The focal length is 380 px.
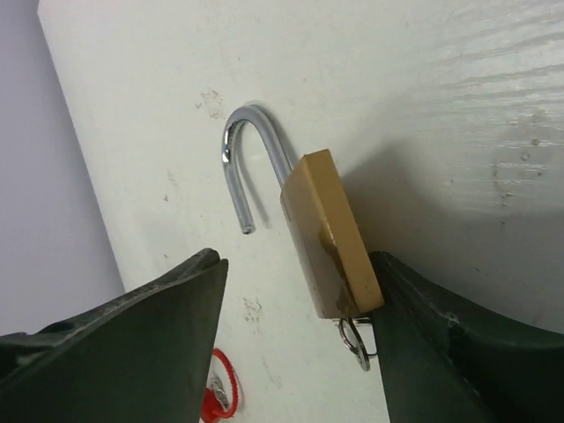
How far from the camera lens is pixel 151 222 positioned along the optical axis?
44.4 cm

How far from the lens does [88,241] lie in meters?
0.785

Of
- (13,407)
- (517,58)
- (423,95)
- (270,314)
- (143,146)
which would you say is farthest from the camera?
(143,146)

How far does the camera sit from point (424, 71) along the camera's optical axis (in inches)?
4.31

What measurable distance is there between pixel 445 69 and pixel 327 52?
0.162 feet

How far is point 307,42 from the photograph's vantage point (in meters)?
0.147

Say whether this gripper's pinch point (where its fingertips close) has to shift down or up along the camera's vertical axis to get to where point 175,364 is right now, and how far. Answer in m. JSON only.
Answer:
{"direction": "down", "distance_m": 0.021}

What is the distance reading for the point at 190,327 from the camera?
110 mm

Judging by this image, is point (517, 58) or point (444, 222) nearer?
point (517, 58)

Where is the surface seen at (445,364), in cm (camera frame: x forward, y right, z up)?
(7.5, 3.3, -3.1)

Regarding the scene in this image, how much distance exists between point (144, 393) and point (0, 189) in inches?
30.67

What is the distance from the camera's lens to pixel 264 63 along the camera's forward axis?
6.83 inches

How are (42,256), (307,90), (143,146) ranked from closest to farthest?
(307,90)
(143,146)
(42,256)

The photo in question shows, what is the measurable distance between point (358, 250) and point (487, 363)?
0.179ft

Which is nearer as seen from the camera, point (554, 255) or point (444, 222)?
point (554, 255)

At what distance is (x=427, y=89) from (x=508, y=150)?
2.9cm

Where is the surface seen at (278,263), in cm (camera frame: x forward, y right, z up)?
(22.0, -0.2, -2.9)

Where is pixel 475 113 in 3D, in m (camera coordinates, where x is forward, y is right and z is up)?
(0.101, 0.053, 0.027)

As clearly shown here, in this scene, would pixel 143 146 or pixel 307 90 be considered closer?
pixel 307 90

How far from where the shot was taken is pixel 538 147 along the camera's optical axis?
0.090m

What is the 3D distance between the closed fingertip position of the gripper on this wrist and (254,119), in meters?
0.075

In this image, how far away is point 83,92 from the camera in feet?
1.800

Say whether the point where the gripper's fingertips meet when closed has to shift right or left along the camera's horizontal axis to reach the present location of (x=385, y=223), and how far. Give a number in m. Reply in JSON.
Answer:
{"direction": "right", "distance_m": 0.033}

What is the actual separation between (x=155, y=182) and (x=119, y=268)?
18.78 inches

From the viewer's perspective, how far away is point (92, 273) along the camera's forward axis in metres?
0.797

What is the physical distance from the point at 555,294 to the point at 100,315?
0.113m

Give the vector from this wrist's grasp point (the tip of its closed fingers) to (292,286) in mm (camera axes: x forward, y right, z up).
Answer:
(65, 1, -24)
